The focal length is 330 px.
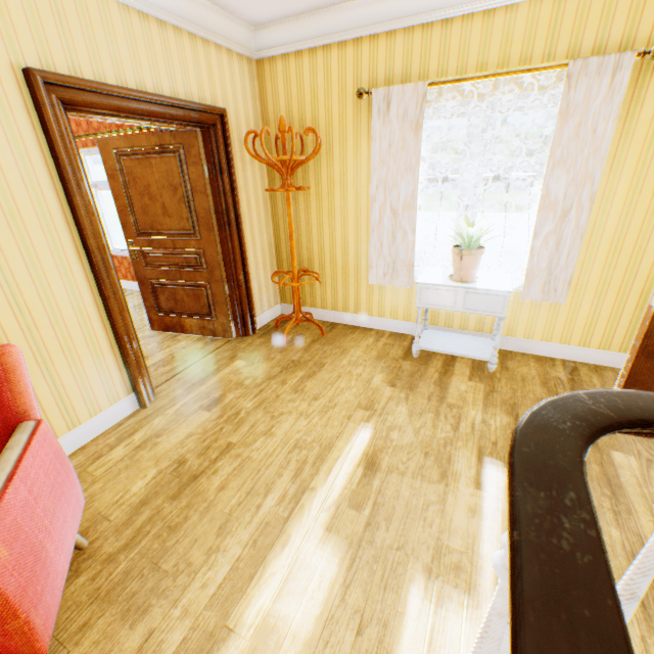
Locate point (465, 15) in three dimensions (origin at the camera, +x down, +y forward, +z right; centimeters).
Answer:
(-255, 268, 114)

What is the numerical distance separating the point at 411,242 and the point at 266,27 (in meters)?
2.58

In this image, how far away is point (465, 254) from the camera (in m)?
2.87

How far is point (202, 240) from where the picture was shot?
363 centimetres

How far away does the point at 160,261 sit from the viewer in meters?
3.89

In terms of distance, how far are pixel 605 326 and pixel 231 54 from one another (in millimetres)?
4505

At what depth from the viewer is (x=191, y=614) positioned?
1.51m

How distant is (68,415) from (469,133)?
413 centimetres

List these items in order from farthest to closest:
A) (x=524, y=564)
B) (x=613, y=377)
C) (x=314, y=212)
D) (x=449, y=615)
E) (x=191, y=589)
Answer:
1. (x=314, y=212)
2. (x=613, y=377)
3. (x=191, y=589)
4. (x=449, y=615)
5. (x=524, y=564)

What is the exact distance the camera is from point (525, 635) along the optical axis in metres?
0.43

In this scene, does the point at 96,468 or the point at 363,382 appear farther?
the point at 363,382

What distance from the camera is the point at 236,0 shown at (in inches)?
111

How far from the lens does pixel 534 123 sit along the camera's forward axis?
56.1m

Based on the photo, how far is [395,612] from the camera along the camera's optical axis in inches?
58.7

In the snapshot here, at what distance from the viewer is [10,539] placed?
1.10m

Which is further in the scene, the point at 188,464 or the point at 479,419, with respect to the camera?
the point at 479,419

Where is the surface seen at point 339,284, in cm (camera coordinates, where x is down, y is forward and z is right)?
(-54, 418, 16)

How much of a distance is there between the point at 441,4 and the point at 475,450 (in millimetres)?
3542

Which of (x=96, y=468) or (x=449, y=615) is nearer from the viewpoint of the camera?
(x=449, y=615)

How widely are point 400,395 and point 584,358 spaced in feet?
6.54

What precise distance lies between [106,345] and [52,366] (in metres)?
0.38

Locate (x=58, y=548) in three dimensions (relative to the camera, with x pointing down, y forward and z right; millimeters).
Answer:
(916, 1354, -1111)

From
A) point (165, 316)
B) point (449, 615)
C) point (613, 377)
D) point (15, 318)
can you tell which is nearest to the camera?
point (449, 615)
